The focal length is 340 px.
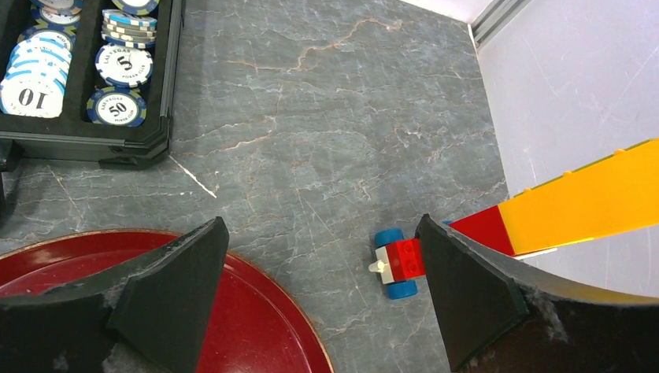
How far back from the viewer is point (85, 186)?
0.26 m

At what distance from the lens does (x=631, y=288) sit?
33.3cm

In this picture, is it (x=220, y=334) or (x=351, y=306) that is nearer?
(x=220, y=334)

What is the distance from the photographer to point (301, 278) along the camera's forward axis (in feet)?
0.97

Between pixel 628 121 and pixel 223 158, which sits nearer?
pixel 223 158

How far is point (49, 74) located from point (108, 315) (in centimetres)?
25.6

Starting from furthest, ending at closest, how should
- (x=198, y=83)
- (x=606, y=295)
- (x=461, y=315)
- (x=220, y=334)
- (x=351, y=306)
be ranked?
(x=198, y=83)
(x=351, y=306)
(x=220, y=334)
(x=461, y=315)
(x=606, y=295)

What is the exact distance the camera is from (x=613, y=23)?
1.251 ft

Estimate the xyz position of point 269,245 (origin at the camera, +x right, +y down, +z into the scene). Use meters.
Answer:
(-0.052, 0.051, 0.298)

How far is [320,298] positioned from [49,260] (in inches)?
7.93

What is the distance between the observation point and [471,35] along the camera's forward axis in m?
0.52

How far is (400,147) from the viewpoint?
1.281 feet

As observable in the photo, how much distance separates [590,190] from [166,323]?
18.6 centimetres

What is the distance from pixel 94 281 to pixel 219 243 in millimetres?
59

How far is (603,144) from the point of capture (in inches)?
14.73

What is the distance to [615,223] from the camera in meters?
0.15

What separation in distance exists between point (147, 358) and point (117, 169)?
9.18 inches

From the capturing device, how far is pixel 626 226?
0.15 m

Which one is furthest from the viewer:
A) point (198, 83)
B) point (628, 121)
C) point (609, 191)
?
point (628, 121)

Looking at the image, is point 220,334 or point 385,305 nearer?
point 220,334

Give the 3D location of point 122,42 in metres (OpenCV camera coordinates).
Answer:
(-0.163, -0.113, 0.263)

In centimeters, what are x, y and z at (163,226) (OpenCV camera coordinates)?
(-13.5, 3.2, 27.3)

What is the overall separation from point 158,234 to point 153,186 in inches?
2.15
